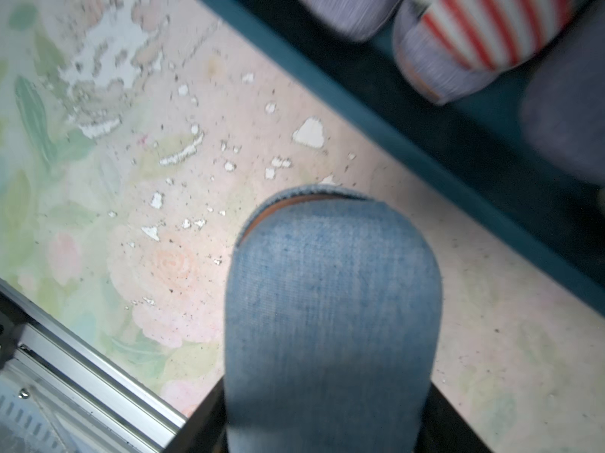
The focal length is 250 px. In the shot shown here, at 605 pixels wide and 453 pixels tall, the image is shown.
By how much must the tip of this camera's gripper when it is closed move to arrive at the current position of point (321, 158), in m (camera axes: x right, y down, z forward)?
(0.009, -0.096, 0.083)

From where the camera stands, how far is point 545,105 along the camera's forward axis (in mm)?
97

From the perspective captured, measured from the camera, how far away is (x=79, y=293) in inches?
9.02

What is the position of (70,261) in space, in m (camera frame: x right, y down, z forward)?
(-0.198, 0.028, 0.225)

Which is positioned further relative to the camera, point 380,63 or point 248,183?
point 248,183

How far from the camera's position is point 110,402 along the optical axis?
0.797ft

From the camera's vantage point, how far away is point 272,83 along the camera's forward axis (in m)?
0.18

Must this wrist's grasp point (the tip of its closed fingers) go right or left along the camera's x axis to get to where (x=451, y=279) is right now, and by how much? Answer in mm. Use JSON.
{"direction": "right", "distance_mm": 100}

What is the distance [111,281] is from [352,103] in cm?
23.6

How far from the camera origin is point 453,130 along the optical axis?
0.16 m

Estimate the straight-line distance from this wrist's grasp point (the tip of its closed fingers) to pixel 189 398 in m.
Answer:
0.19

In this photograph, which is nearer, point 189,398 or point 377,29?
point 377,29

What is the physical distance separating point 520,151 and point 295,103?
0.15 m

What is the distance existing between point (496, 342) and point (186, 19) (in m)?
0.30

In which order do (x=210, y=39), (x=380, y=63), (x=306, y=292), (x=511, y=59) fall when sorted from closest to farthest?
(x=306, y=292), (x=511, y=59), (x=380, y=63), (x=210, y=39)

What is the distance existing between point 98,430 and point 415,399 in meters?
0.32

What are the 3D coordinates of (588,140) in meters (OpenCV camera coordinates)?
(0.109, -0.031, 0.093)

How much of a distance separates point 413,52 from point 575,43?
5.9cm

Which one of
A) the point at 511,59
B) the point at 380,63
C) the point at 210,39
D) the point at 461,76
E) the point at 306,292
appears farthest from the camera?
the point at 210,39

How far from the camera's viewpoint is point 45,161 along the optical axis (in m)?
0.21

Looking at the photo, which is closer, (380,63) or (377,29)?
(377,29)

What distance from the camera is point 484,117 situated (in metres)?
0.15

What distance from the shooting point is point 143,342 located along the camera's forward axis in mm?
225

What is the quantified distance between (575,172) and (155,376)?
310 mm

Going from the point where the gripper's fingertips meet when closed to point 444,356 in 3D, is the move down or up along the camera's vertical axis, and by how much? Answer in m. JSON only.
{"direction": "down", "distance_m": 0.037}

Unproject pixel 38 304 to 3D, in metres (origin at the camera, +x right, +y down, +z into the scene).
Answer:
(-0.239, 0.066, 0.239)

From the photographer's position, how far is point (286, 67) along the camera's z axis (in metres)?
0.10
